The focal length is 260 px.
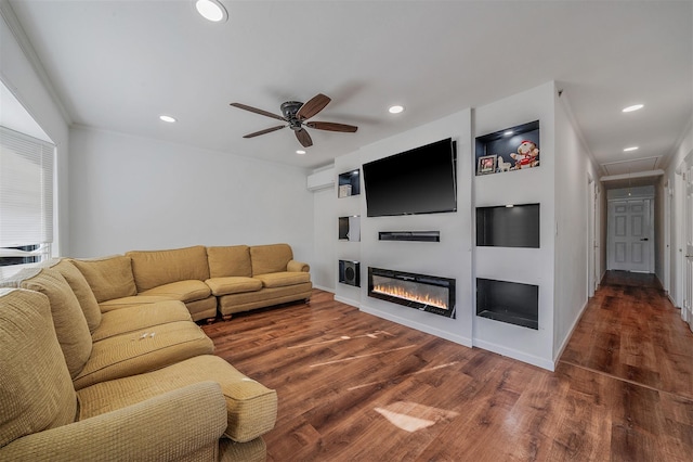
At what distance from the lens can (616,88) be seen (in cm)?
232

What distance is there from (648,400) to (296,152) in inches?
182

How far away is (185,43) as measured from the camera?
6.04 feet

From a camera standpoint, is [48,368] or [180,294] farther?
[180,294]

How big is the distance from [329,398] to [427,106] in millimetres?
2800

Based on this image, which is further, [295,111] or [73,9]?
[295,111]

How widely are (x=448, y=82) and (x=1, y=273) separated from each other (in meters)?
3.40

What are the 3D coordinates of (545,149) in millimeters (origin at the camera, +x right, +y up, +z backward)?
(1734, 714, -2297)

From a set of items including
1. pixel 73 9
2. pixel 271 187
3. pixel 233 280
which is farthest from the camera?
pixel 271 187

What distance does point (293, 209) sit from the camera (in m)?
5.34

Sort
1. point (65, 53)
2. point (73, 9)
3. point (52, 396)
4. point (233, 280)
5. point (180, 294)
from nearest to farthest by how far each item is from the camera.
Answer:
point (52, 396)
point (73, 9)
point (65, 53)
point (180, 294)
point (233, 280)

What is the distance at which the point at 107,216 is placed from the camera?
11.5 feet

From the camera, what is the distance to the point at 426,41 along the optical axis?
71.1 inches

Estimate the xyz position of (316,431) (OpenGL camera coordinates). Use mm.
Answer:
(-179, -1203, -1584)

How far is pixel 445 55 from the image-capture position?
1.95 meters

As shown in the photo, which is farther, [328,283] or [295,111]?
[328,283]

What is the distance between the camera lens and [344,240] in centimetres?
439

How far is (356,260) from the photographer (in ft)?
13.8

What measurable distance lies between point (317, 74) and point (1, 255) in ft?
7.50

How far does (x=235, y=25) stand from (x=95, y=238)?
3429 mm

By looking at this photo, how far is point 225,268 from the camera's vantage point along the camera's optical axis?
4.07 meters

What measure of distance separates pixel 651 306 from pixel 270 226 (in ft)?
20.6

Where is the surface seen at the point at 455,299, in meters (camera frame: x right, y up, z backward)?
(1.17, -0.74, -2.83)
